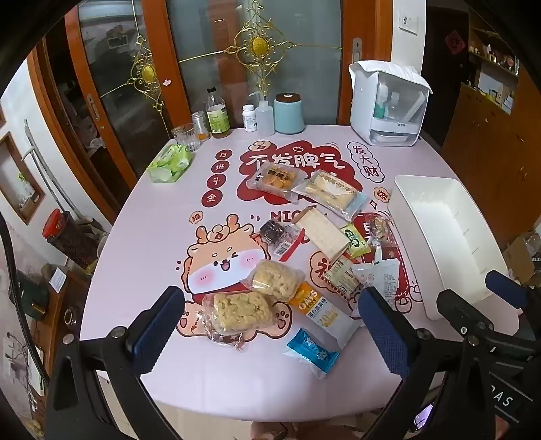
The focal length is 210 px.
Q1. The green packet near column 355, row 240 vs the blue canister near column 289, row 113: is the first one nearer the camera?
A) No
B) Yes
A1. B

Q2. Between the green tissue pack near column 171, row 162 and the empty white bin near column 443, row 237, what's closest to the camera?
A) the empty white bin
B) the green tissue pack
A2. A

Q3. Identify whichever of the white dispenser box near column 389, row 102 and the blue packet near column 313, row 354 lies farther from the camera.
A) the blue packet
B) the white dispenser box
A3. B

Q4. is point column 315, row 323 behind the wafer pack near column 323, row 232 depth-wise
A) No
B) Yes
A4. A

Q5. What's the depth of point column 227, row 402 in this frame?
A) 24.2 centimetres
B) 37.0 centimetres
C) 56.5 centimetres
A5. A

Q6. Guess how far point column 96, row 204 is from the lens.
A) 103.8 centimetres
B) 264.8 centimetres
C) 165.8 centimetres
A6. A

